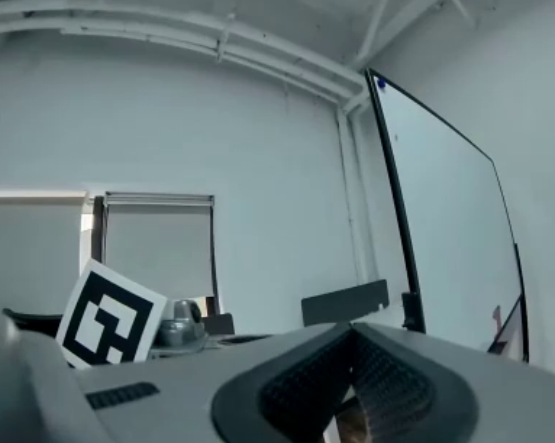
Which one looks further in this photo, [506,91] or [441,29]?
[441,29]

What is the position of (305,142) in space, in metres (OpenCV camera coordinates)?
(0.218, -0.694, 1.862)

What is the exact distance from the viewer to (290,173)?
5.808 feet

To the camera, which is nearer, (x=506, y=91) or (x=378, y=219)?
(x=506, y=91)

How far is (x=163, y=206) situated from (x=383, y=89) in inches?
56.58

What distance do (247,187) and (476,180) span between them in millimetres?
1421

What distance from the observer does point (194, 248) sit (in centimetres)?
149.3

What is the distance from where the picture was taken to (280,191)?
1715mm

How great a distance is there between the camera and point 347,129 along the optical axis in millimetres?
1992

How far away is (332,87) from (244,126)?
86.5cm

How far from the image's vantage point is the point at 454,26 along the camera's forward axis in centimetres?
107.7

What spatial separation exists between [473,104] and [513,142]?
0.44m

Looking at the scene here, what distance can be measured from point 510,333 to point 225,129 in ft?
8.19

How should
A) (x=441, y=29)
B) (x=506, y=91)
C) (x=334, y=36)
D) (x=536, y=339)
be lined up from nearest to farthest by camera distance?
(x=536, y=339), (x=506, y=91), (x=441, y=29), (x=334, y=36)

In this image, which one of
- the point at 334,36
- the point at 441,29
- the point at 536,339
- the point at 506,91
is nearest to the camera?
the point at 536,339

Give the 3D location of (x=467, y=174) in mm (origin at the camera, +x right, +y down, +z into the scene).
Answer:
(688, -183, 598)

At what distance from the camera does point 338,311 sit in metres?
1.43

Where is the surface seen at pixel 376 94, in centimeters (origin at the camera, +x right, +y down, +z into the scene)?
(21.8, -30.9, 44.1)

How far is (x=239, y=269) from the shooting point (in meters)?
1.52

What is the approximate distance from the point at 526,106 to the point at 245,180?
2048 mm

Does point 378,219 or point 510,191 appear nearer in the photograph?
point 510,191

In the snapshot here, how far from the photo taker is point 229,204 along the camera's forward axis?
5.158 ft

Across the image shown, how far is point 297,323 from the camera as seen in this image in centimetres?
157.0
